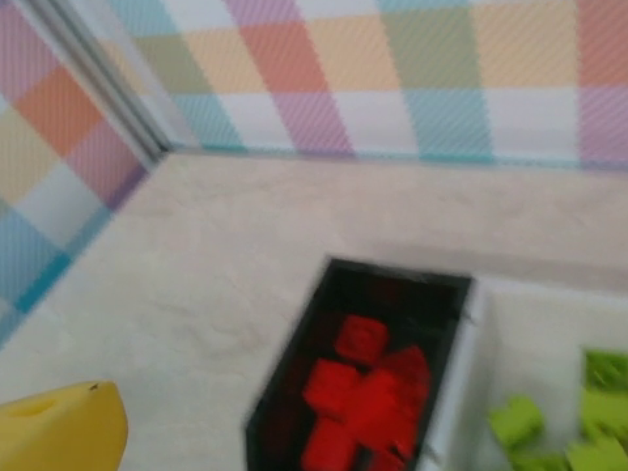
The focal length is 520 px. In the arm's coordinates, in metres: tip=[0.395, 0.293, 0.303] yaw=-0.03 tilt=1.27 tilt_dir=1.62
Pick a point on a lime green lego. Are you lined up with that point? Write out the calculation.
Lime green lego: at (599, 462)
Going straight down, the gripper lands: below the image
Error right in the image ≈ 0.065 m
Error up in the image ≈ 0.070 m
Image right, in the arm's axes = (cos(yaw), sin(yaw)) = (cos(-0.03), sin(-0.03)) = (1.000, -0.030)
Image up, in the arm's axes = (-sin(yaw), cos(yaw)) = (0.030, 1.000)
Move = error right * image right + error up * image up = 0.065 * (1.000, -0.030) + 0.070 * (0.030, 1.000) = (0.067, 0.068) m
Target = tip + move = (0.395, 0.293) + (0.067, 0.068) = (0.462, 0.361) m
Distance to move = sqrt(0.067^2 + 0.068^2) = 0.095 m
Lined up (within 0.02 m)? 0.095 >= 0.02, so no
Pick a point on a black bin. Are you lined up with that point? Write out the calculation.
Black bin: at (416, 302)
Going straight down, the gripper lands: below the image
Error right in the image ≈ -0.033 m
Error up in the image ≈ 0.194 m
Image right, in the arm's axes = (cos(yaw), sin(yaw)) = (cos(-0.03), sin(-0.03)) = (1.000, -0.030)
Image up, in the arm's axes = (-sin(yaw), cos(yaw)) = (0.030, 1.000)
Move = error right * image right + error up * image up = -0.033 * (1.000, -0.030) + 0.194 * (0.030, 1.000) = (-0.027, 0.195) m
Target = tip + move = (0.395, 0.293) + (-0.027, 0.195) = (0.368, 0.488) m
Distance to move = sqrt((-0.027)^2 + 0.195^2) = 0.197 m
Lined up (within 0.02 m)? 0.197 >= 0.02, so no
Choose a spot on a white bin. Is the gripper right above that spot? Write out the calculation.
White bin: at (523, 335)
Going straight down, the gripper lands: below the image
Error right in the image ≈ 0.040 m
Error up in the image ≈ 0.164 m
Image right, in the arm's axes = (cos(yaw), sin(yaw)) = (cos(-0.03), sin(-0.03)) = (1.000, -0.030)
Image up, in the arm's axes = (-sin(yaw), cos(yaw)) = (0.030, 1.000)
Move = error right * image right + error up * image up = 0.040 * (1.000, -0.030) + 0.164 * (0.030, 1.000) = (0.045, 0.163) m
Target = tip + move = (0.395, 0.293) + (0.045, 0.163) = (0.440, 0.456) m
Distance to move = sqrt(0.045^2 + 0.163^2) = 0.169 m
Lined up (within 0.02 m)? 0.169 >= 0.02, so no
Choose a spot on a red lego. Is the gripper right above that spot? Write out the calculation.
Red lego: at (364, 338)
Going straight down, the gripper lands: below the image
Error right in the image ≈ -0.083 m
Error up in the image ≈ 0.186 m
Image right, in the arm's axes = (cos(yaw), sin(yaw)) = (cos(-0.03), sin(-0.03)) = (1.000, -0.030)
Image up, in the arm's axes = (-sin(yaw), cos(yaw)) = (0.030, 1.000)
Move = error right * image right + error up * image up = -0.083 * (1.000, -0.030) + 0.186 * (0.030, 1.000) = (-0.077, 0.188) m
Target = tip + move = (0.395, 0.293) + (-0.077, 0.188) = (0.318, 0.481) m
Distance to move = sqrt((-0.077)^2 + 0.188^2) = 0.203 m
Lined up (within 0.02 m)? 0.203 >= 0.02, so no
